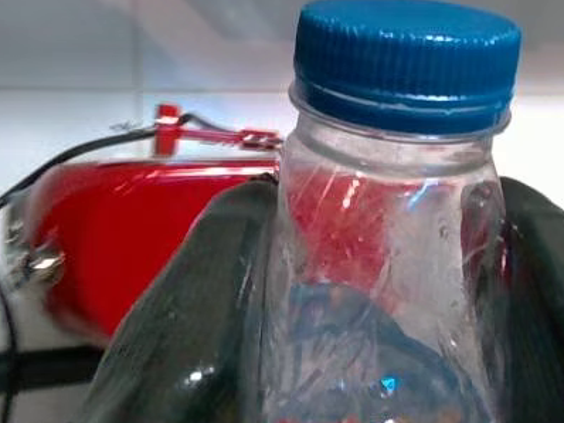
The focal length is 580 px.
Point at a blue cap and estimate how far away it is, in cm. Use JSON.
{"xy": [408, 61], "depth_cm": 6.5}
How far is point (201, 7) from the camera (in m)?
0.497
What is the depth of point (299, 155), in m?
0.080
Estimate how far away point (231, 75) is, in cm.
50.6
